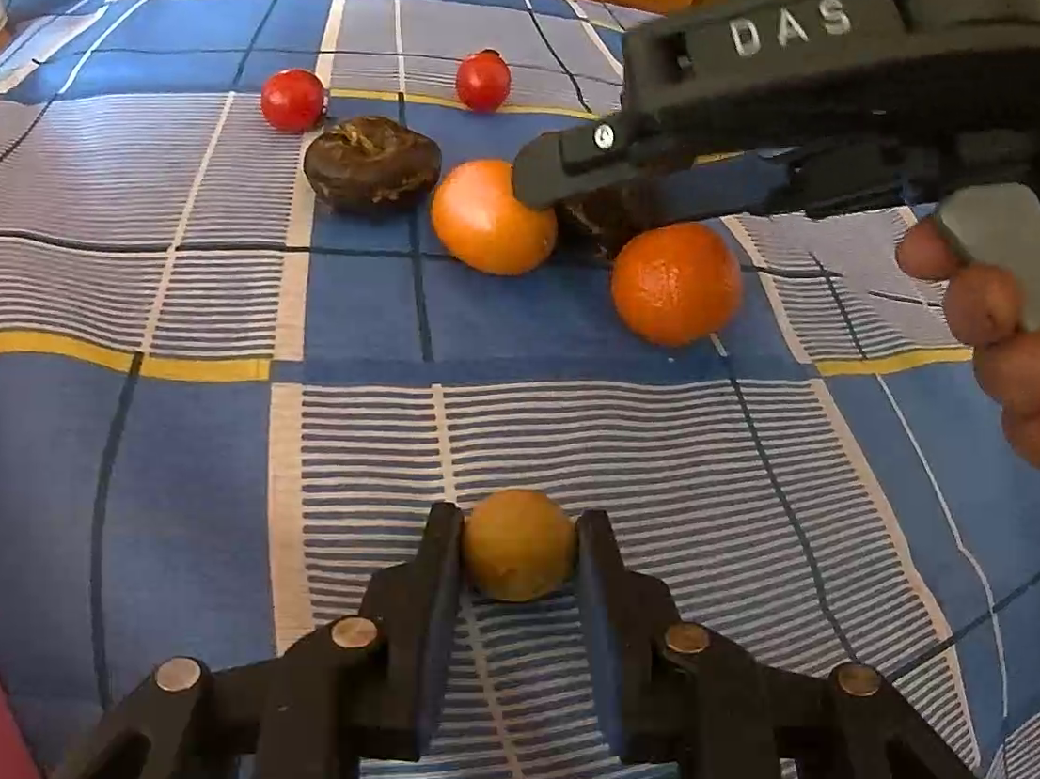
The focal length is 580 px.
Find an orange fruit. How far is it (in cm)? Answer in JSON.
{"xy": [482, 225], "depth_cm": 16.2}
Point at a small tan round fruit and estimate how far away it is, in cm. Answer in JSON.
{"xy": [519, 535], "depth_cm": 10.8}
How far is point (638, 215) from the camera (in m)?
0.178
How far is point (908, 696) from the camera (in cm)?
11.5
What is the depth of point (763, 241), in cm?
23.8
